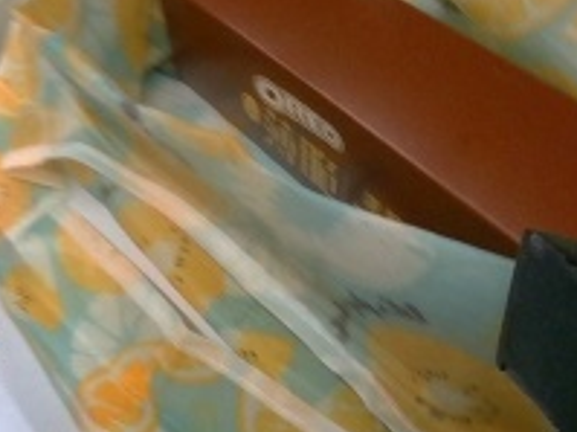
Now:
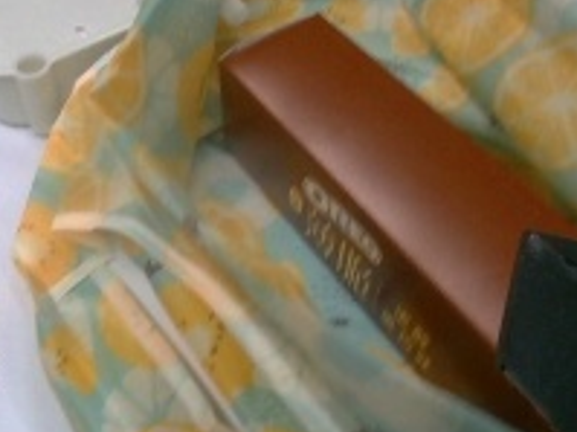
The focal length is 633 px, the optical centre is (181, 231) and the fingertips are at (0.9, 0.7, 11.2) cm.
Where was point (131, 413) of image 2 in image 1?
[101, 340]
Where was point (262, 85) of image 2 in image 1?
out of view
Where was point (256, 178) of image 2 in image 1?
[212, 102]
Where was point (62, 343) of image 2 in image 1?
[22, 282]
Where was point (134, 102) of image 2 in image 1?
[68, 17]
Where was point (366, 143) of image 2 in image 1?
[325, 40]
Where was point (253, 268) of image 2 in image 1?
[213, 172]
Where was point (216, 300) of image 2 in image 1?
[176, 212]
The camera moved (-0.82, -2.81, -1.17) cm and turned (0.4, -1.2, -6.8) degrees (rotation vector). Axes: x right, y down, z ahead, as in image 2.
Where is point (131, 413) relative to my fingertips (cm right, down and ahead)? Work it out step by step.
Same point in image 1: (101, 340)
Lens distortion: small
With the camera's turn undone = (101, 340) rotated by (-0.4, 1.2, 6.8) degrees = (102, 335)
Shift in y = 335 - 413 = -78 px
Pixels from centre = 335 - 231 = 104 px
Depth = (focal length * move down - pixels from centre * move ahead) / shift = (633 * (-2.81) - 104 * (-1.17)) / (-78) = (-1778.73 - (-121.68)) / (-78) = -1657.05 / (-78) = 21.2 cm
Right of the camera = (x - centre x) * depth / focal length = (131 - 181) * 21.2 / 633 = -1.7 cm
Down from the camera = (y - centre y) * depth / focal length = (413 - 231) * 21.2 / 633 = 6.1 cm
Offset = (right, down, depth) - fingertips = (-1.7, 6.1, 21.2) - (0.9, 0.7, 11.2) = (-2.6, 5.4, 10.0) cm
Between the fingers? no
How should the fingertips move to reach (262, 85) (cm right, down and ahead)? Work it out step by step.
Same point in image 1: out of view, so can't triangulate
Depth: about 23.5 cm
Right of the camera = (x - centre x) * depth / focal length = (262 - 181) * 23.5 / 633 = 3.0 cm
Down from the camera = (y - centre y) * depth / focal length = (85 - 231) * 23.5 / 633 = -5.4 cm
Offset = (right, down, depth) - fingertips = (3.0, -5.4, 23.5) - (0.9, 0.7, 11.2) = (2.1, -6.1, 12.3) cm
Between the fingers? no
